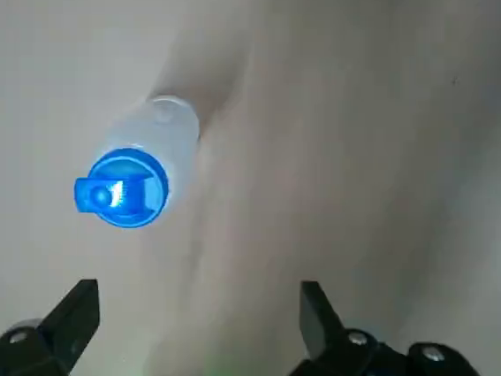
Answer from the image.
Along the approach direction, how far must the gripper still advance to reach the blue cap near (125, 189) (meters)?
0.102 meters forward.

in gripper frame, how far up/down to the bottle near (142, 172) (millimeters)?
The up/down move of the end effector in its own frame that lines it up with the bottle near (142, 172) is 39 millimeters up.

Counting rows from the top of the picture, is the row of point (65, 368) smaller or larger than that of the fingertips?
The row number is larger for point (65, 368).

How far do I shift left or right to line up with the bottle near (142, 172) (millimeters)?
Something like 52 millimeters to the left.

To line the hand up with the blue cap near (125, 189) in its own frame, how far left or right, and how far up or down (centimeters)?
Move 6.4 centimeters to the left and 2.7 centimeters up.

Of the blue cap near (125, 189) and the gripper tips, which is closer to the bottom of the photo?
The gripper tips are closer to the bottom edge than the blue cap near (125, 189).

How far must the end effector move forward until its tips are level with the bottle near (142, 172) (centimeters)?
10.7 centimeters more.

